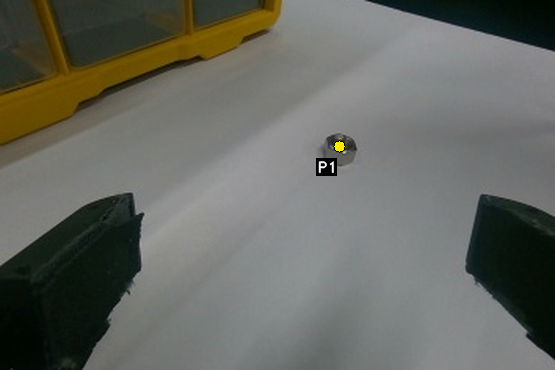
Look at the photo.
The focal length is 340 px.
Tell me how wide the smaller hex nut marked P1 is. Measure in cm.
2.3 cm.

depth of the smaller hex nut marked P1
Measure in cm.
24.5 cm.

